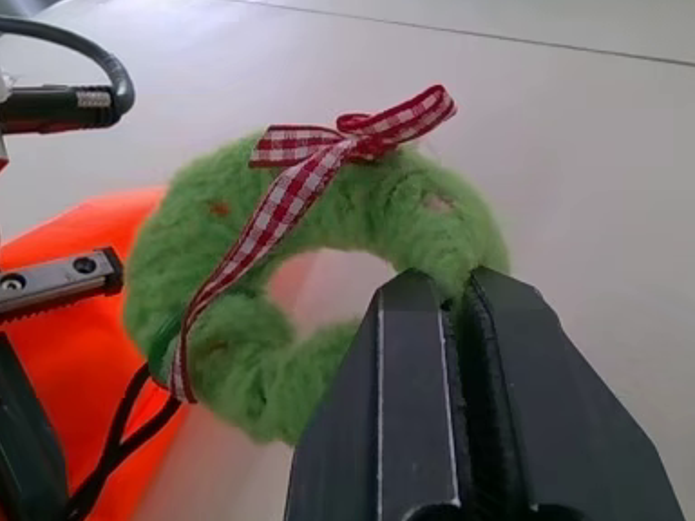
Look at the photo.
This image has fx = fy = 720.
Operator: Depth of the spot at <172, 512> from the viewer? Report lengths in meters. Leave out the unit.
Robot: 0.209
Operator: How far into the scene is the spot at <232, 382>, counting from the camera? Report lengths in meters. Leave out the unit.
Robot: 0.109
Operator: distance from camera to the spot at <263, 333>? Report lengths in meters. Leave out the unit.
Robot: 0.112
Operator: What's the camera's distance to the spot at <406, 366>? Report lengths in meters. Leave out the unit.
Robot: 0.071
